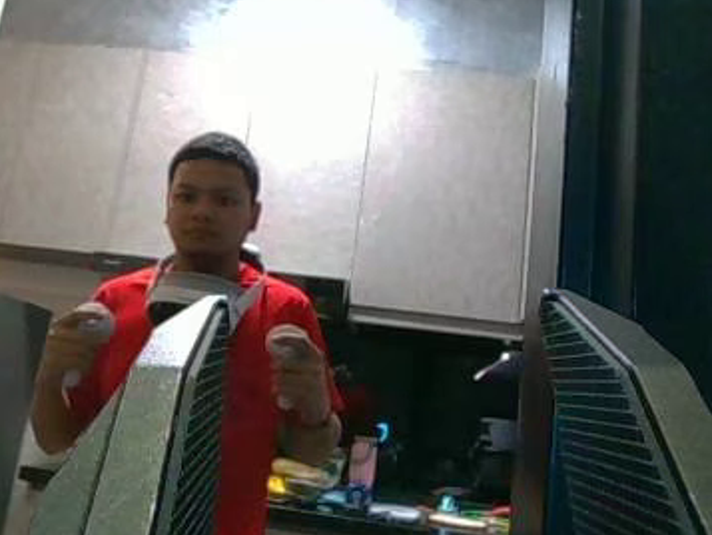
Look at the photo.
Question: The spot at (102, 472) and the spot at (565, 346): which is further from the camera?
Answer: The spot at (565, 346)

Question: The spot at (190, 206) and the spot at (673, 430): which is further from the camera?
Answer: The spot at (190, 206)

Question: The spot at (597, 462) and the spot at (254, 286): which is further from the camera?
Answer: The spot at (254, 286)

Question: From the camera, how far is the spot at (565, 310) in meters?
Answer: 0.113 m

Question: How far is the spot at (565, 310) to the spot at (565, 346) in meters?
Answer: 0.006 m

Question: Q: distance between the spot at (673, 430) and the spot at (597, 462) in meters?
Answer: 0.014 m

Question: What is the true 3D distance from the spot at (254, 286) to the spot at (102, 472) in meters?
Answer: 1.239 m

